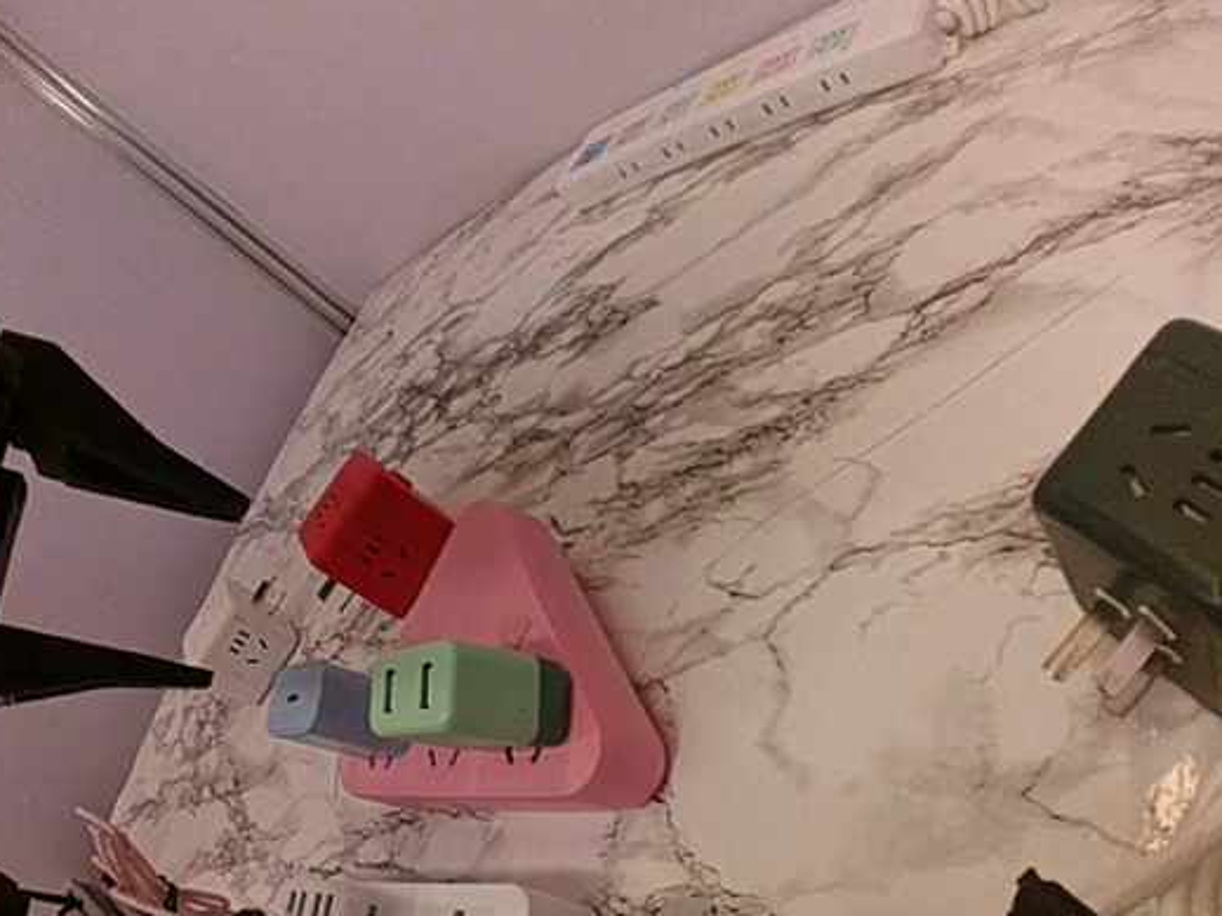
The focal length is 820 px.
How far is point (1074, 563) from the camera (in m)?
0.15
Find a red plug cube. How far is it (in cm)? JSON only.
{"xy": [375, 535], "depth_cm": 39.3}
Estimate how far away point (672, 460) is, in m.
0.33
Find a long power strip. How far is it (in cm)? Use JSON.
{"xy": [872, 41], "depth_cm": 36.4}
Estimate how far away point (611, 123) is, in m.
0.56
